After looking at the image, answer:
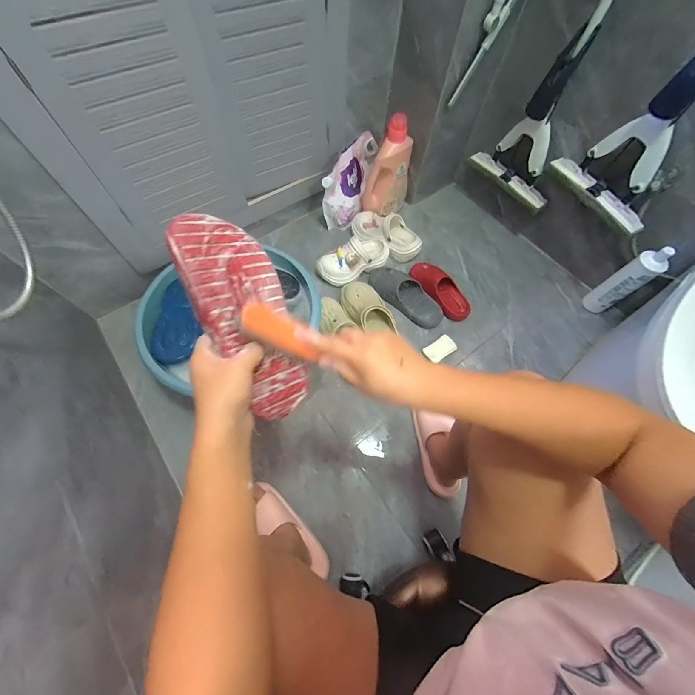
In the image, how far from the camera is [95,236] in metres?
0.757

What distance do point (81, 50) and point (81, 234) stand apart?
357 mm

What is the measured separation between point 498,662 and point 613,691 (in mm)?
87

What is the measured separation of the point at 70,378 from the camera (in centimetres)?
62.1

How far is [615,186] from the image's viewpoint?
86.0cm

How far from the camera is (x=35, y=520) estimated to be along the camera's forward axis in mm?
370

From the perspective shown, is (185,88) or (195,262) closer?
(195,262)

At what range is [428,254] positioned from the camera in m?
1.139

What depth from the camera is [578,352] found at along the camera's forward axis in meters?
0.989

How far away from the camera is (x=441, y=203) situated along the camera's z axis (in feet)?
3.922

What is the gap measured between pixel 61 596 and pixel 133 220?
784mm

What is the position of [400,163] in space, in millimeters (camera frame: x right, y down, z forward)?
(179, -624, 1040)

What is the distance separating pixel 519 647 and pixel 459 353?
74.7 centimetres

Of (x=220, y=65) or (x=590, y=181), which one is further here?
(x=590, y=181)

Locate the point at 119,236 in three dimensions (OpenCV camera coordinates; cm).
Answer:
(-59.0, -28.8, 79.3)

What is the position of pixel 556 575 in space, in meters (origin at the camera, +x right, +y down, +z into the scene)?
(0.260, 0.284, 0.380)

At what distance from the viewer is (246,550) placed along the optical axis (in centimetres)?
26.8

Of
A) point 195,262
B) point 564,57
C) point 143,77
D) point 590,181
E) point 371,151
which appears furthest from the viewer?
point 371,151

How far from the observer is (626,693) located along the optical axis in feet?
0.623

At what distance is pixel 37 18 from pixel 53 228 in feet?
1.204

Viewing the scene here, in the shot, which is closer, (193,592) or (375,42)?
(193,592)

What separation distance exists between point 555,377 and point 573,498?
27.63 inches

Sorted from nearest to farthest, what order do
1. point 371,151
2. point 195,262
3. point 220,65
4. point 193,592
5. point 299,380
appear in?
point 193,592 → point 195,262 → point 299,380 → point 220,65 → point 371,151
